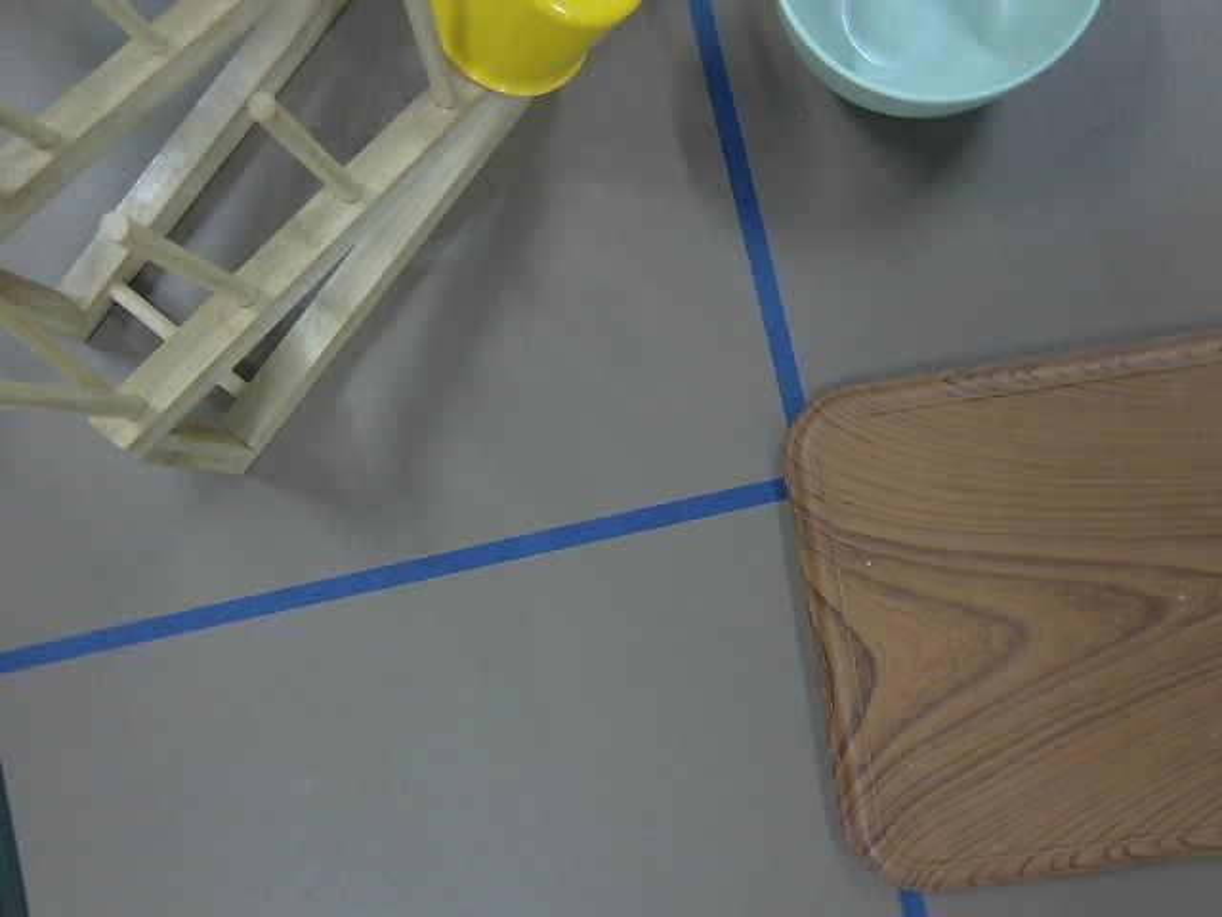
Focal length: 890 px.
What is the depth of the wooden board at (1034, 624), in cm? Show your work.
Actual span ≈ 21.7 cm
Opposite edges: (998, 365), (1070, 874)
Span in pixels = √((1070 − 998)² + (874 − 365)²) = 514 px
Depth = focal length × actual span / span in pixels = 890 × 21.7 / 514 = 37.6 cm
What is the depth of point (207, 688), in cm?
41.2
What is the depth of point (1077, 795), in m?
0.373
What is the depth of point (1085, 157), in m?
0.395
